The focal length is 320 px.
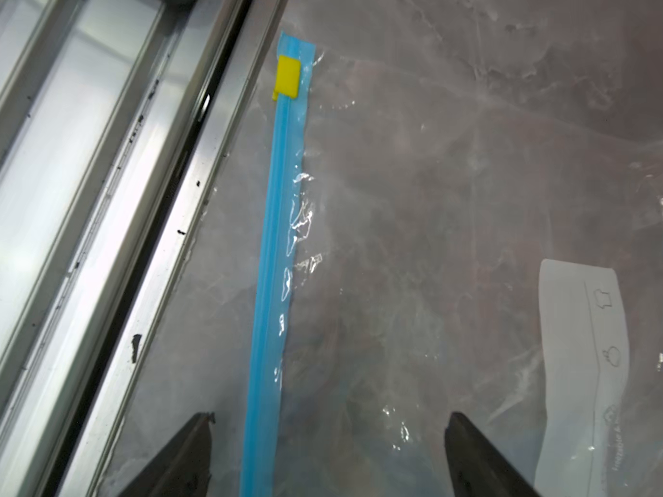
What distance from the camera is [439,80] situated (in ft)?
0.497

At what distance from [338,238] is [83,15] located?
11.5cm

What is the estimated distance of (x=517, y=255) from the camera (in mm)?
158

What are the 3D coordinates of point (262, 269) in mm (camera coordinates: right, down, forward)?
(-26, 7, 120)

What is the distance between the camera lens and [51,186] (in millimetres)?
105

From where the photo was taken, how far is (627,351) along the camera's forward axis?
0.577 feet

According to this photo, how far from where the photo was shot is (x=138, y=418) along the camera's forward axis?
0.109 meters

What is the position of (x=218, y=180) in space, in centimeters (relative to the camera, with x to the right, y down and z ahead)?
(-4.2, -2.4, 12.1)

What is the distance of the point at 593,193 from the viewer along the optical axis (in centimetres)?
17.5

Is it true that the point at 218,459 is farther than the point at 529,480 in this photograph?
No

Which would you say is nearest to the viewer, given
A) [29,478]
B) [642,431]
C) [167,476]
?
[167,476]

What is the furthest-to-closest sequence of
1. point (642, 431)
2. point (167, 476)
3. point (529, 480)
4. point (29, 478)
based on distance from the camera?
point (642, 431) → point (529, 480) → point (29, 478) → point (167, 476)

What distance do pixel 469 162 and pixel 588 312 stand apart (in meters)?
0.099

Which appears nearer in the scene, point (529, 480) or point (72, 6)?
point (72, 6)

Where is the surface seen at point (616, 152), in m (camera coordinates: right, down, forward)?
(0.161, -0.051, 0.183)

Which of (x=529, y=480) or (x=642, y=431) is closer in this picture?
(x=529, y=480)

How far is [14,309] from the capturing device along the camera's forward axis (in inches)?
3.93

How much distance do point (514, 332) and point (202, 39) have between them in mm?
178

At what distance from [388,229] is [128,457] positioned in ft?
0.397

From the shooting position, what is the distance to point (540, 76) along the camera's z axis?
6.69 inches

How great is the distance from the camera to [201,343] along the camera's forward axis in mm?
115

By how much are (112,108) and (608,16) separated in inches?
10.38

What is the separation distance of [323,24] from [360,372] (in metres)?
0.137
